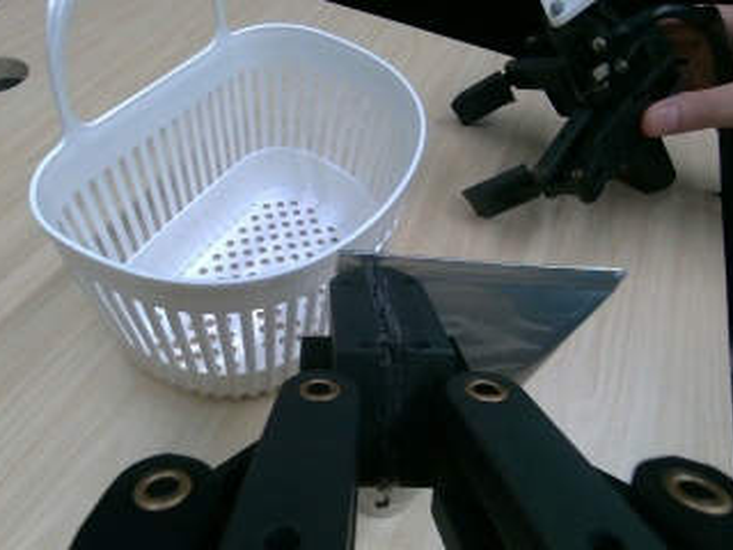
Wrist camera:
Determine the distance from point (507, 134) to the white slotted basket @ (76, 191).
Answer: It comes to 30.4 centimetres.
Has the white slotted basket @ (76, 191) got more than 10 centimetres of space between it and the camera?
Answer: Yes.
how far away is point (619, 296) from the camera in this shot
Answer: It's 29.9 centimetres away.
